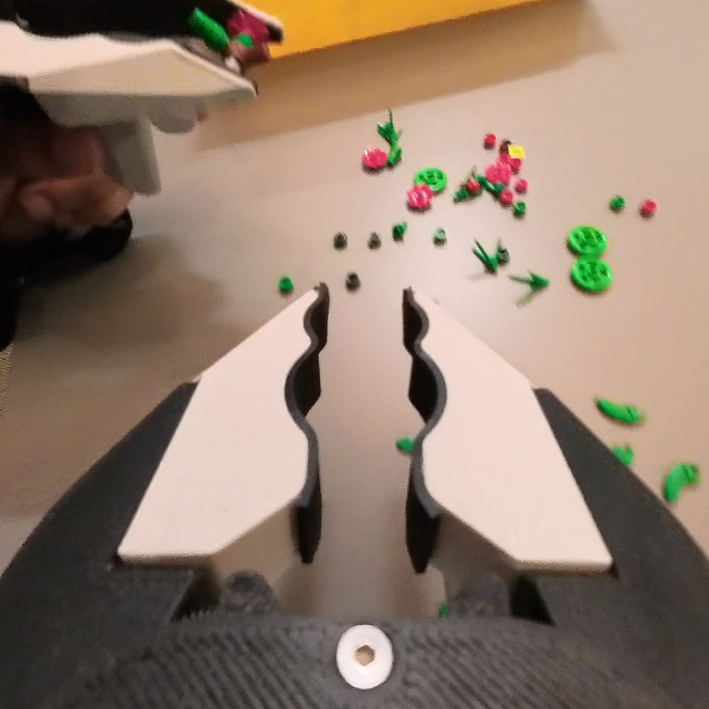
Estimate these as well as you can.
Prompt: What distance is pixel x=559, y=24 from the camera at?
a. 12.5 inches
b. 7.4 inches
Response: a. 12.5 inches

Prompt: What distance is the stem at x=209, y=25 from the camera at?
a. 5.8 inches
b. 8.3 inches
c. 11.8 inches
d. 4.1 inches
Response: a. 5.8 inches

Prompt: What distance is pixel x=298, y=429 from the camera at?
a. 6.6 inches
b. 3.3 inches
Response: b. 3.3 inches

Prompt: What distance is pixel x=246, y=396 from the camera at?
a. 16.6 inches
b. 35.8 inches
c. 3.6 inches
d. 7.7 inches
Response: c. 3.6 inches

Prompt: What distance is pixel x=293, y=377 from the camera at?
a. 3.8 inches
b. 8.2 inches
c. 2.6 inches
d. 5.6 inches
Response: a. 3.8 inches

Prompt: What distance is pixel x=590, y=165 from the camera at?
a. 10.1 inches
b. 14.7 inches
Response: a. 10.1 inches

